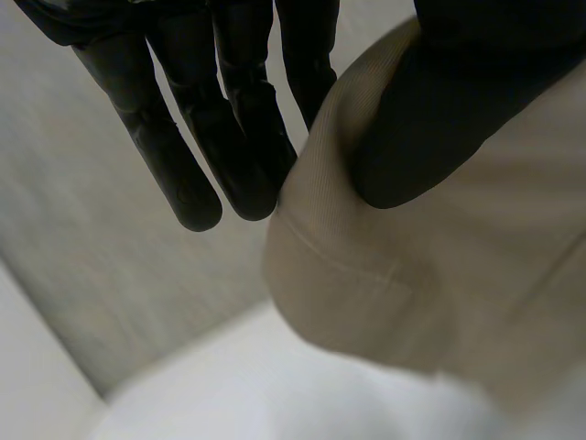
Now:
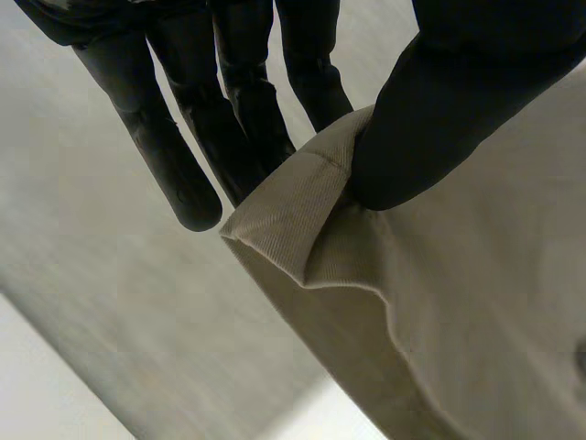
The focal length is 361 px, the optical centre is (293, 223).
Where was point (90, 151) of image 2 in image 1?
out of view
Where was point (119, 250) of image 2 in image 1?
[52, 71]
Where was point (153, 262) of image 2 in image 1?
[96, 99]
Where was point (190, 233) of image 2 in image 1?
hidden
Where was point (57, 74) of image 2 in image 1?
out of view
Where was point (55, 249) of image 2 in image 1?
out of view
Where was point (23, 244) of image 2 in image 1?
out of view
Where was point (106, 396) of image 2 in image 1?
[7, 254]
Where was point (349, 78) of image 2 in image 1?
out of view
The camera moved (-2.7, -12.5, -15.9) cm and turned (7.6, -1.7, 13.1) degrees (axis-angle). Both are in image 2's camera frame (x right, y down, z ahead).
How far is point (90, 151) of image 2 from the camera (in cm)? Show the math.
Match in image 1: out of view, so can't triangulate
Depth by eye ≈ 72.2 cm
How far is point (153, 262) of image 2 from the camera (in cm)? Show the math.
Match in image 1: (96, 99)
Lens distortion: small
Corrected for the turn = (96, 99) rotated by (-7.6, 1.7, -13.1) degrees = (98, 196)
Disparity in y = 196 - 262 = -66 px
Pixels from centre = 196 - 223 = -27 px
Depth = (focal length × move down - pixels from centre × move ahead) / disparity = (361 × (-12.5) - (-27) × (-15.9)) / (-66) = (-4512.5 - 429.3) / (-66) = -4941.8 / (-66) = 74.9 cm
